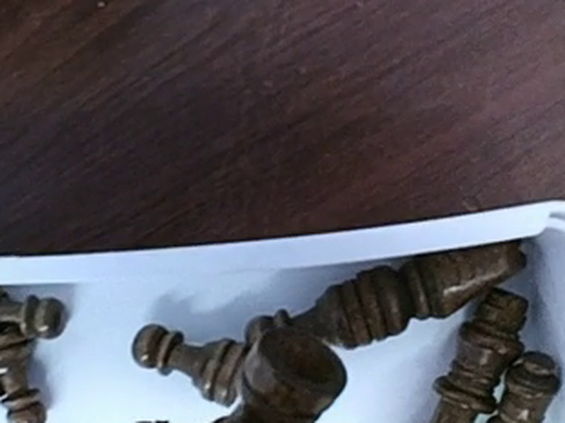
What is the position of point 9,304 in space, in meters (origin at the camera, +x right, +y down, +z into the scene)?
(-0.069, 0.026, 0.148)

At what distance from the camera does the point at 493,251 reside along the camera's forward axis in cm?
12.8

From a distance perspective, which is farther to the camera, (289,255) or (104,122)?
(104,122)

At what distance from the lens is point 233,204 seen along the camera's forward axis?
15.5 cm

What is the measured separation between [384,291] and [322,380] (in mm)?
54

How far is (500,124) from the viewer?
0.15 m

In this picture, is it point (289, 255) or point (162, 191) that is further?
point (162, 191)

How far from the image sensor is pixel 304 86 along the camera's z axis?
0.15 metres

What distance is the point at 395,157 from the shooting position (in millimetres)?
150

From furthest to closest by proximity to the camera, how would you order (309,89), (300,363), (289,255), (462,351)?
(309,89)
(462,351)
(289,255)
(300,363)

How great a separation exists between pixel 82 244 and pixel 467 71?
0.11 meters

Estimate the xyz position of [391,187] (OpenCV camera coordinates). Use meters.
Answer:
(0.027, -0.005, 0.150)

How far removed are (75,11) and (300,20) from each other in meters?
0.07

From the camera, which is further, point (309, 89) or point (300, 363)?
point (309, 89)

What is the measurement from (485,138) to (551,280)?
4.1cm

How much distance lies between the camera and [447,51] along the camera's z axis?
0.15 m

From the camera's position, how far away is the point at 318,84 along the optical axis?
153 mm

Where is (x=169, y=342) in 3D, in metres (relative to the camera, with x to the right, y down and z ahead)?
(-0.026, 0.031, 0.143)

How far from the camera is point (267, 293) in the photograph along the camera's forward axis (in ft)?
0.48

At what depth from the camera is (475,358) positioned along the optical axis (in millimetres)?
130

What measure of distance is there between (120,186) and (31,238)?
3.0cm

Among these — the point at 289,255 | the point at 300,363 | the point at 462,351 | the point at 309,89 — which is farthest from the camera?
the point at 309,89
